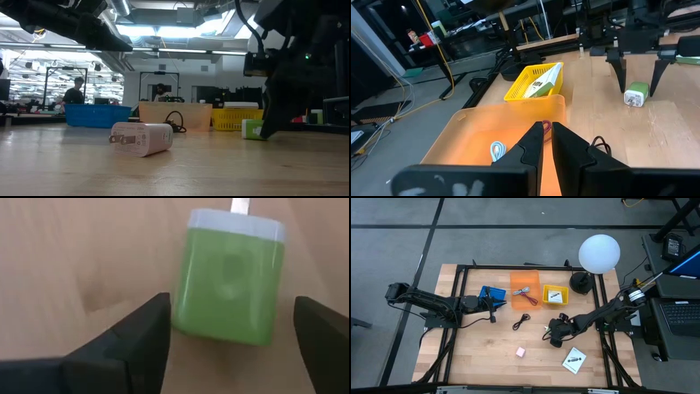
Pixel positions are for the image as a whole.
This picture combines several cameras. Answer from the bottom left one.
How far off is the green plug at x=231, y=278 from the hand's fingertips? About 3.3 cm.
